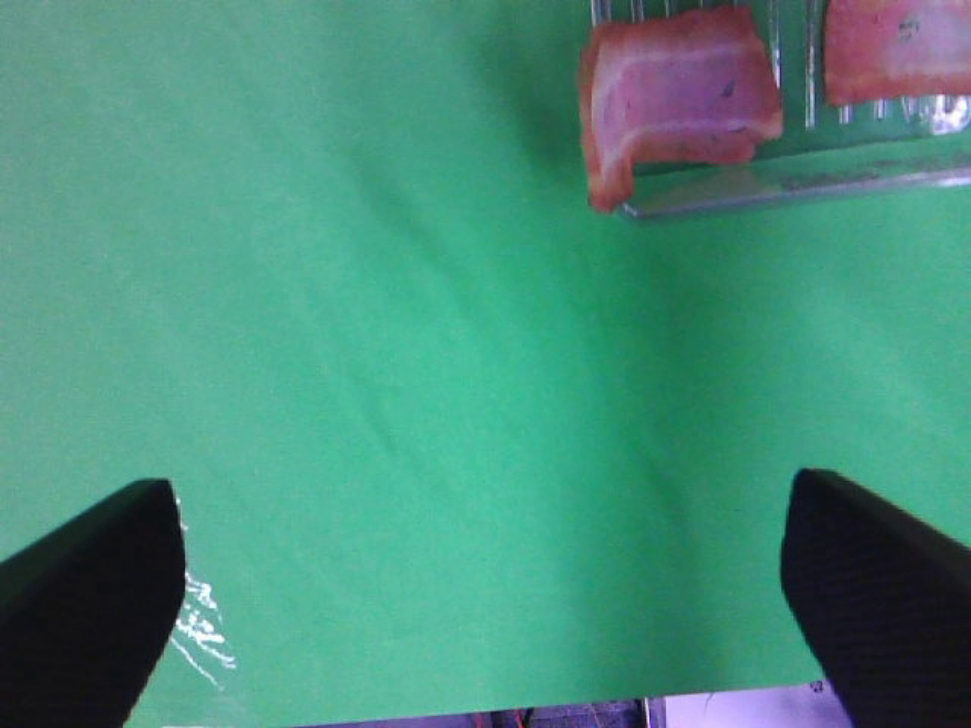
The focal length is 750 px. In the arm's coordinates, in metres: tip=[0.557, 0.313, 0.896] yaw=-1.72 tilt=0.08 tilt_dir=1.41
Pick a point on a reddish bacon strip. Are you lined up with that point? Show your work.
Reddish bacon strip: at (675, 90)
Going straight down, the gripper lands at: (512, 259)
Gap right in the picture: about 0.052 m
Gap up in the picture: about 0.060 m
Picture right, in the arm's axes = (cos(yaw), sin(yaw)) = (cos(-1.72), sin(-1.72)) = (-0.149, -0.989)
Picture up, in the arm's axes = (-sin(yaw), cos(yaw)) = (0.989, -0.149)
Move = gap right * picture right + gap up * picture up = 0.052 * (-0.149, -0.989) + 0.060 * (0.989, -0.149) = (0.052, -0.060) m
New position = tip + move = (0.557, 0.313) + (0.052, -0.060) = (0.609, 0.253) m
Length of the move = sqrt(0.052^2 + (-0.060)^2) = 0.079 m
Lined up (within 0.02 m)? 0.079 >= 0.02, so no
